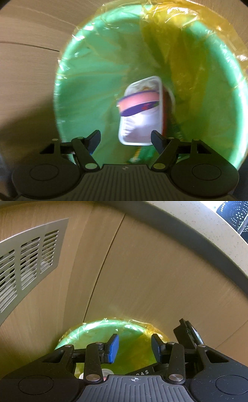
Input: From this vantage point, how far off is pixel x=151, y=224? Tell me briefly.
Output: 0.20 meters from the camera.
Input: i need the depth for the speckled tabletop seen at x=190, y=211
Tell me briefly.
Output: It's roughly 0.16 meters from the lens.
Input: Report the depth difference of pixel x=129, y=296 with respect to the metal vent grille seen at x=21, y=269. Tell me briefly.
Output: Roughly 0.18 meters.
